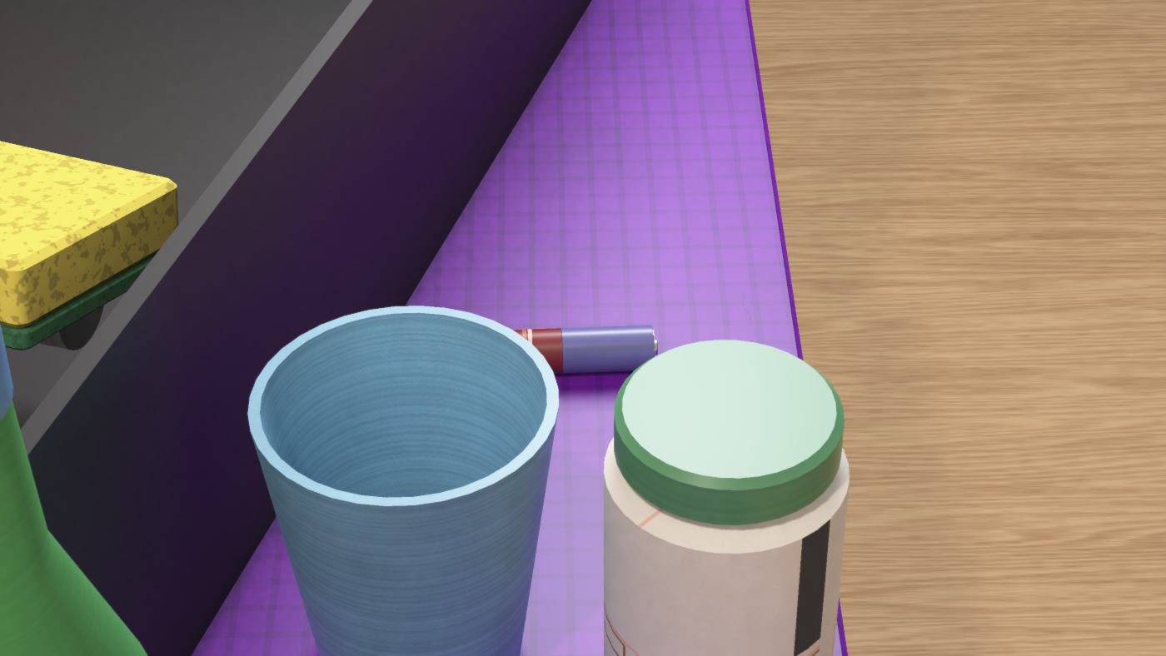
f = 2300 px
Prompt: Which is closer: the cup at pixel (409, 439), the jar at pixel (724, 506)?
Response: The jar

Prompt: Range to the battery at pixel (594, 347)?
Response: Approx. 71.9 cm

Prompt: Quick one: depth of pixel (998, 9)?
Response: Approx. 255.7 cm

Prompt: Who's closer to the camera, pixel (744, 613) or pixel (722, 264)?
Response: Pixel (744, 613)

